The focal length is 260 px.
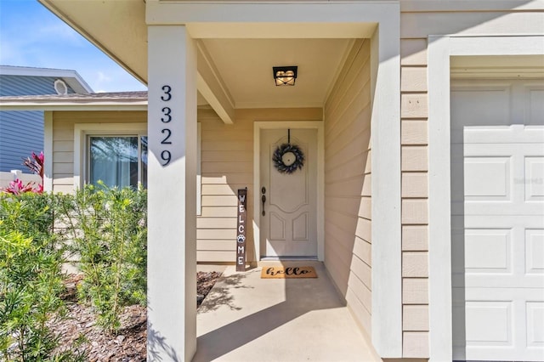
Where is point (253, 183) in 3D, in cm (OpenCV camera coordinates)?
(-27, 3, 385)

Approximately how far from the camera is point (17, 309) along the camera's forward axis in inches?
44.1

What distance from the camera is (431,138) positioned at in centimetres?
162

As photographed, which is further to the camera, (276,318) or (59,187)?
(59,187)

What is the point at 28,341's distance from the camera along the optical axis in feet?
4.09

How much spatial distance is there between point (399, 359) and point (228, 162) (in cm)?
302

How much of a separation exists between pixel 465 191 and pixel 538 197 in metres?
0.46

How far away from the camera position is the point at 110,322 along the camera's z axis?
2010 mm

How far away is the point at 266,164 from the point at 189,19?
250cm

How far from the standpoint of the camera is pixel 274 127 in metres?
3.90

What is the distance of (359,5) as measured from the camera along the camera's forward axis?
1.64m

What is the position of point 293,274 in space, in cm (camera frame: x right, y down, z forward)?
(28, 122, 338)

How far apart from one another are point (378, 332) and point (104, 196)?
7.56ft

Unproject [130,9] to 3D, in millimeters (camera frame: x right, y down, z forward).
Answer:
(-941, -1139, 1713)

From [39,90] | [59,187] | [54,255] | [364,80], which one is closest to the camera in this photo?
[54,255]

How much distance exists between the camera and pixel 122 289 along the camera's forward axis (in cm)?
208

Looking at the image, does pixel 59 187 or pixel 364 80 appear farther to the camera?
pixel 59 187

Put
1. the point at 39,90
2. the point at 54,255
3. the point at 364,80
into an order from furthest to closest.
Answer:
the point at 39,90
the point at 364,80
the point at 54,255

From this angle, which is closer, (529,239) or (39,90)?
(529,239)

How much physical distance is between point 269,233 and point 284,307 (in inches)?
61.1

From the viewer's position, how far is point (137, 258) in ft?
6.97

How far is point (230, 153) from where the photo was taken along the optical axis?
3852 mm

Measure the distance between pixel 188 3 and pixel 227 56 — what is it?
781mm
